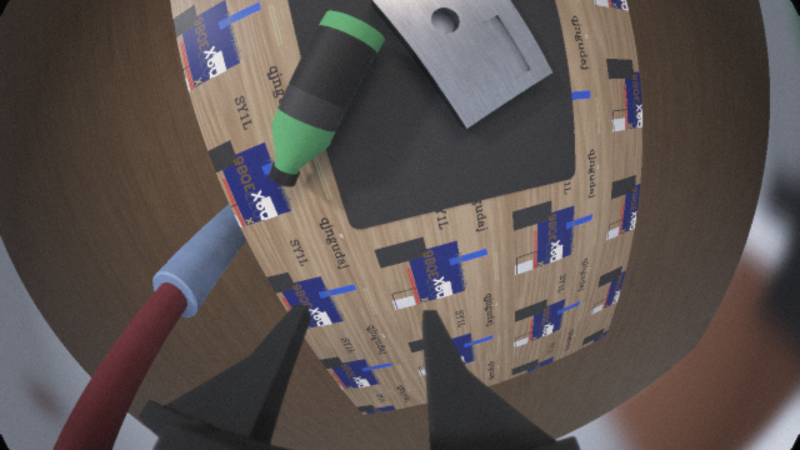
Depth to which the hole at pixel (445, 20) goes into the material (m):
0.019m
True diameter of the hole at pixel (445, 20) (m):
0.028m
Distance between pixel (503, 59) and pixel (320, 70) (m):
0.178m
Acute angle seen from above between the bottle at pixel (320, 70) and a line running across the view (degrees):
61°
